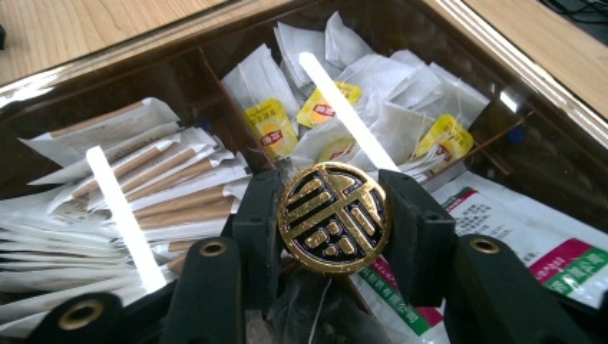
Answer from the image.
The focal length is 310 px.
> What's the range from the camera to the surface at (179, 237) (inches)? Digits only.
5.0
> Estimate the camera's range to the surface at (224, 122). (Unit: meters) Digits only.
0.185
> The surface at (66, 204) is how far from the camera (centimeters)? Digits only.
14.6
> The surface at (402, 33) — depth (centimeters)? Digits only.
19.7
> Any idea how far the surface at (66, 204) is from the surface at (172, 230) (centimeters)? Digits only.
6.1
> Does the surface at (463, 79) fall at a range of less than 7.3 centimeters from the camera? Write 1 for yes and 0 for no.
0
